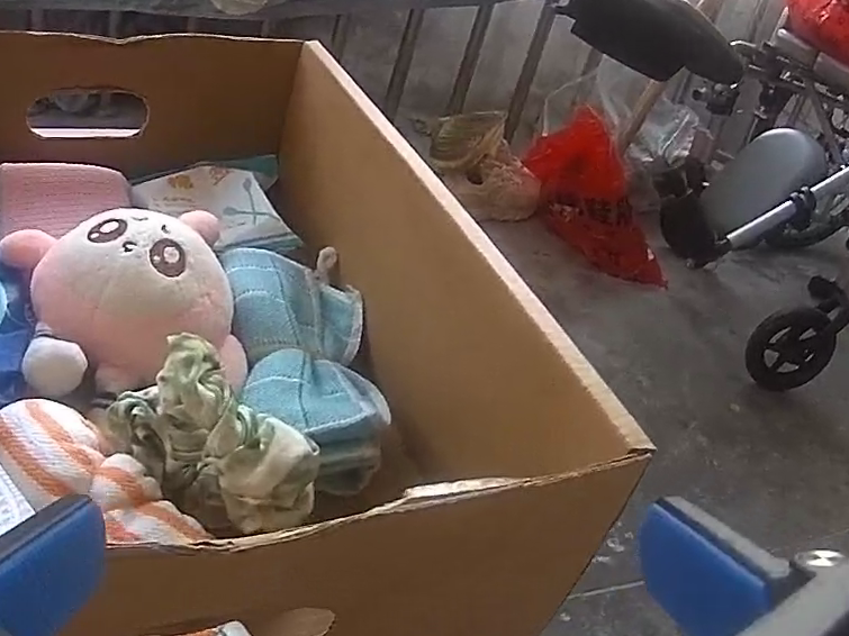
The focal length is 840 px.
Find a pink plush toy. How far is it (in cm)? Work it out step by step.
Position in the image: (129, 279)
Edges: (40, 326), (229, 287)
Size in pixels = √((229 - 40)² + (326 - 287)²) = 193 px
Actual size ≈ 8.9 cm
Depth = focal length · actual size / size in pixels = 840 · 8.9 / 193 = 38.7 cm
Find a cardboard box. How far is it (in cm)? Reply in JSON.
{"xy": [423, 578], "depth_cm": 24.8}
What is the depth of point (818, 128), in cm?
159.3
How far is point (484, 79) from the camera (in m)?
1.73
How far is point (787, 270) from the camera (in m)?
1.70
